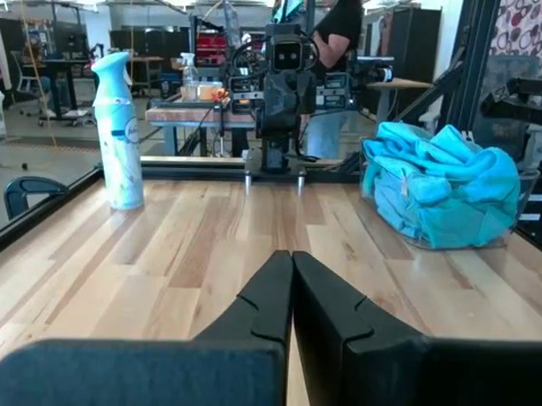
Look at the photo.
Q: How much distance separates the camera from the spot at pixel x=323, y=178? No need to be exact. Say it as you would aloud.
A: Seven hundred sixty-three millimetres.
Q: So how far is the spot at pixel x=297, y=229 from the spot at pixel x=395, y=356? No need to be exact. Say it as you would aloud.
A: Five hundred twelve millimetres.
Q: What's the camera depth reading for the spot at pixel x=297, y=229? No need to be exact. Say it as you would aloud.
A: Five hundred fifty-four millimetres.
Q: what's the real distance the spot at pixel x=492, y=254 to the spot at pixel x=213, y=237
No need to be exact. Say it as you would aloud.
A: Three hundred eighty-two millimetres.
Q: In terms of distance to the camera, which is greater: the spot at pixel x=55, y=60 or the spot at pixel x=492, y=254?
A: The spot at pixel x=55, y=60.
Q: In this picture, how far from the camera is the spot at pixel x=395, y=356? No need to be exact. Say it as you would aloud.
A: Forty-three millimetres.
